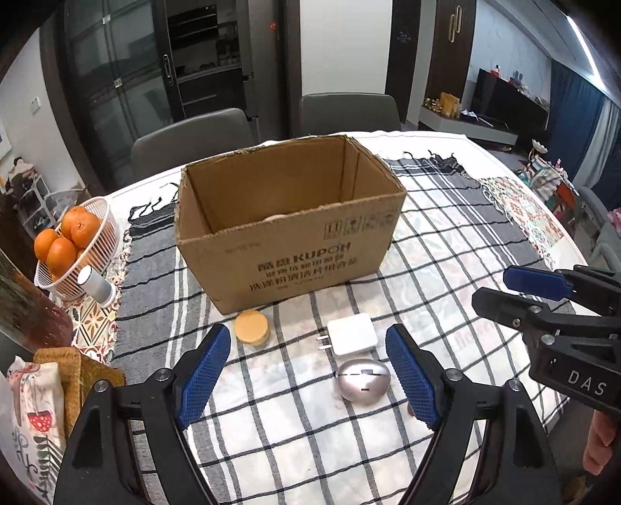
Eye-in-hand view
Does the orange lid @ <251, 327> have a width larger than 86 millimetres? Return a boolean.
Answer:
false
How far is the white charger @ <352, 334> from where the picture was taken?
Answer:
266 millimetres
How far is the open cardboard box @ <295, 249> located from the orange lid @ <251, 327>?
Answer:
101 millimetres
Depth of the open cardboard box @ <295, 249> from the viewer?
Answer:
236 millimetres
